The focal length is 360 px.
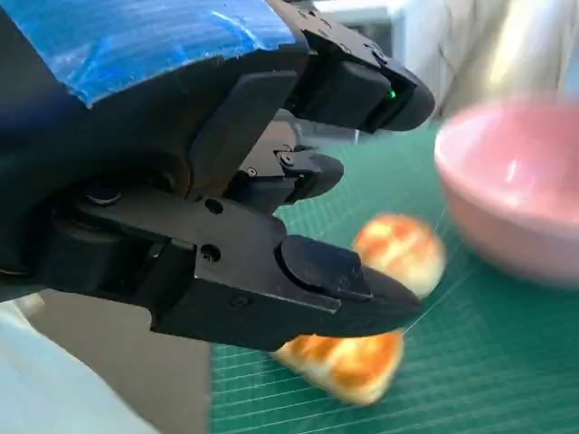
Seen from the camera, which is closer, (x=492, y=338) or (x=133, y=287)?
(x=133, y=287)

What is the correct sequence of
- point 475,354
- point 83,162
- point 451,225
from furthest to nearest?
point 451,225 > point 475,354 > point 83,162

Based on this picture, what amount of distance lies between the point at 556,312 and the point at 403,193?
0.596 ft

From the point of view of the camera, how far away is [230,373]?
0.896 ft

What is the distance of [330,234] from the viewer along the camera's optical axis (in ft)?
1.218

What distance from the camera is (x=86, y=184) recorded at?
2.29 inches

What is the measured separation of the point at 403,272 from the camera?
0.899ft

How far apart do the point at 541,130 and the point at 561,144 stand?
0.068ft

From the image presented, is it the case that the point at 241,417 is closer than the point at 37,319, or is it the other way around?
the point at 241,417

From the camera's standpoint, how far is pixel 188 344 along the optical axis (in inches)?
11.87

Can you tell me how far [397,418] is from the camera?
0.225 m

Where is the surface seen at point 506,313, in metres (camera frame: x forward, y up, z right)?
(0.263, -0.070, 0.163)

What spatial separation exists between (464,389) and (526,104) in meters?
0.257

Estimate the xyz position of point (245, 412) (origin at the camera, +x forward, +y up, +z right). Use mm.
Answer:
(247, -136, -30)

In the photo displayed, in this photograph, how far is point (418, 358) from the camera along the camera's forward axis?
0.826ft

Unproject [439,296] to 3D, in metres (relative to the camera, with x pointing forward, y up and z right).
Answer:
(0.287, -0.062, 0.123)

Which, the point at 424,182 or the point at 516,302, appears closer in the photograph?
the point at 516,302

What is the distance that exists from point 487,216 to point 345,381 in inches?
5.79

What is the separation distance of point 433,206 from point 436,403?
20.1 centimetres

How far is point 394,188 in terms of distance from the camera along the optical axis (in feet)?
1.328

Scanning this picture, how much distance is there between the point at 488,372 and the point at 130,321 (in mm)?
301

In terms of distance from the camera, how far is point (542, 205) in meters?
0.321

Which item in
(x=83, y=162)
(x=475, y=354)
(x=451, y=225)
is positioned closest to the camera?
(x=83, y=162)
